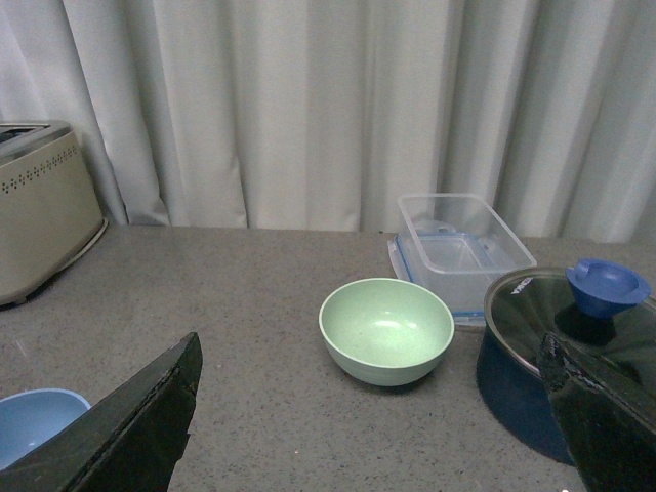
**Question:** Has pixel (469, 41) got more than 90 centimeters of space between it and the camera?
**Answer:** no

**Question:** How far does the camera sit from pixel (530, 43)?
**Answer:** 55.2 centimeters

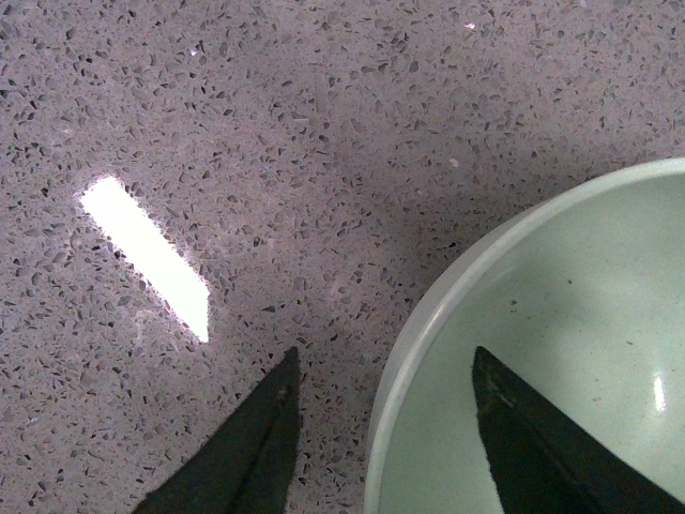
**Question:** Has pixel (261, 48) got more than 20 centimeters of space between it and the camera?
**Answer:** no

**Question:** How far does the camera sit from pixel (647, 265)?
**Answer:** 11.9 centimeters

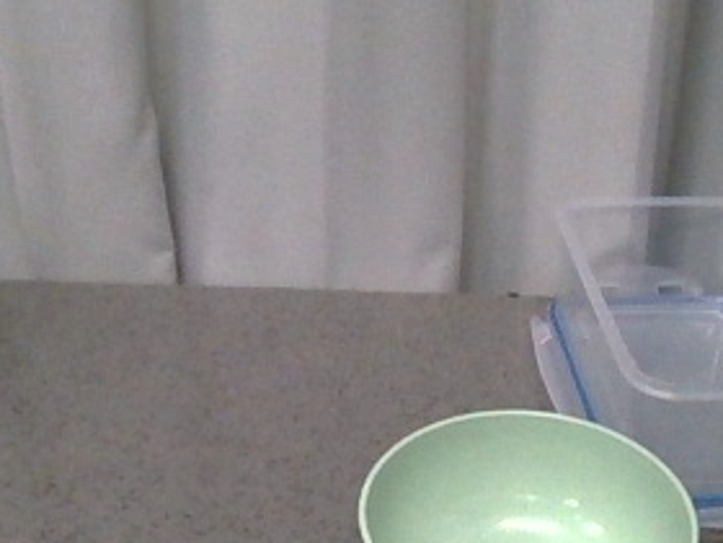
**Question:** Has pixel (344, 456) got more than 80 centimeters of space between it and the camera?
**Answer:** no

**Question:** How far does the camera sit from pixel (639, 275)?
**Answer:** 67.4 centimeters

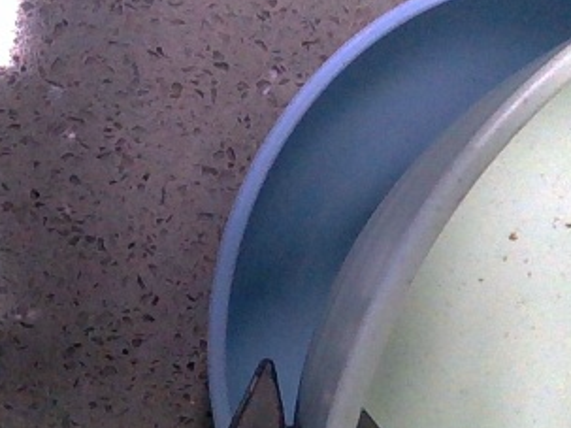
**Question:** Has pixel (91, 204) got more than 7.3 centimeters of space between it and the camera?
**Answer:** yes

**Question:** How far does the camera sit from pixel (236, 112)?
**Answer:** 18.3 centimeters

